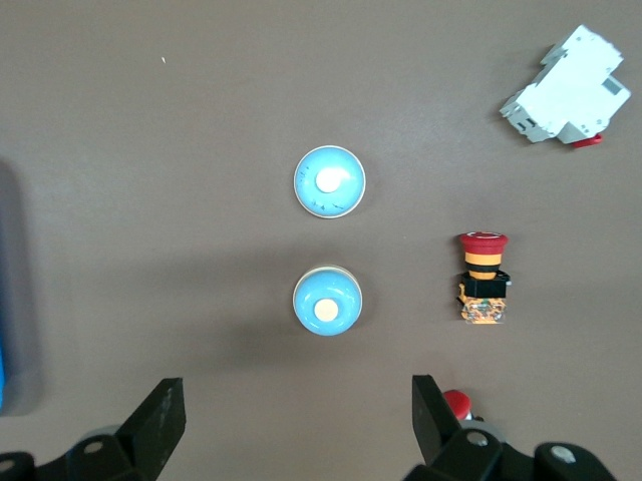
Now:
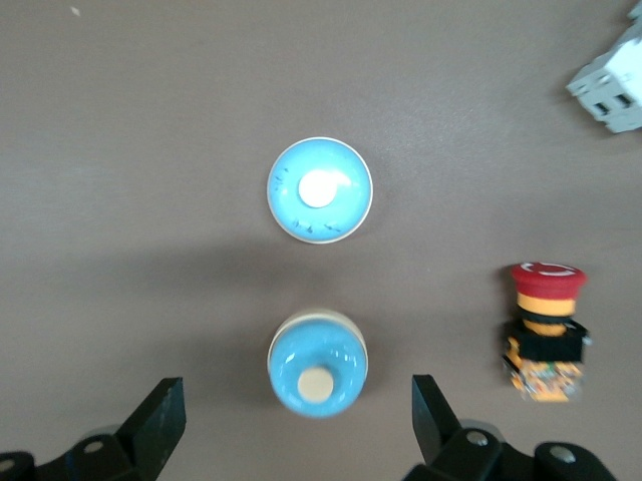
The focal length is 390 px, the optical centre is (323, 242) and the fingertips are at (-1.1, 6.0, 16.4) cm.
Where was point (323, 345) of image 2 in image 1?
[331, 286]
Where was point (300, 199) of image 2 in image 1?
[317, 187]
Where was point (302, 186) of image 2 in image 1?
[318, 179]
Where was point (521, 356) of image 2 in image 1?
[466, 295]
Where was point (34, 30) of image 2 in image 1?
[134, 73]
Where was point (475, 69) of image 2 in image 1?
[437, 98]
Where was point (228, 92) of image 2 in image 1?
[266, 115]
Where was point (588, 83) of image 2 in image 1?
[510, 110]
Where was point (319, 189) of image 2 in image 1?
[329, 181]
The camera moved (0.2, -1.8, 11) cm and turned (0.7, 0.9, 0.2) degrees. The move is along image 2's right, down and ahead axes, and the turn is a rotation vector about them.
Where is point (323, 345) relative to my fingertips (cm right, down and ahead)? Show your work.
Match in image 1: (331, 286)
Lens distortion: small
Without the rotation = (331, 286) rotated by (-0.7, -0.9, -0.2) degrees = (325, 291)
Parallax in y = 291 - 345 = -54 px
Pixels from centre = 291 - 242 = 49 px
Depth = (focal length * move down - pixels from centre * move ahead) / parallax = (390 * (-1.8) - 49 * 11) / (-54) = (-702 - 539) / (-54) = -1241 / (-54) = 23.0 cm
Right of the camera = (x - centre x) * depth / focal length = (323 - 323) * 23.0 / 390 = 0.0 cm
Down from the camera = (y - centre y) * depth / focal length = (345 - 242) * 23.0 / 390 = 6.1 cm
From the fingertips = (right, down, depth) - fingertips = (0.0, 6.1, 23.0) - (-1.1, 6.0, 16.4) = (1.1, 0.1, 6.6) cm
If I closed now, would that point be between the fingertips? no
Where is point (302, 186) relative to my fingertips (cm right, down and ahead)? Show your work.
Match in image 1: (318, 179)
Lens distortion: small
Without the rotation = (318, 179) rotated by (-0.7, -0.9, -0.2) degrees = (312, 184)
Parallax in x = 312 - 302 = 10 px
Pixels from centre = 312 - 323 = -11 px
Depth = (focal length * move right - pixels from centre * move ahead) / parallax = (390 * 0.2 - (-11) * 11) / 10 = (78 - (-121)) / 10 = 199 / 10 = 19.9 cm
Right of the camera = (x - centre x) * depth / focal length = (302 - 323) * 19.9 / 390 = -1.1 cm
Down from the camera = (y - centre y) * depth / focal length = (186 - 242) * 19.9 / 390 = -2.9 cm
From the fingertips = (right, down, depth) - fingertips = (-1.1, -2.9, 19.9) - (-1.1, 6.0, 16.4) = (0.0, -8.9, 3.5) cm
If I closed now, would that point be between the fingertips? no
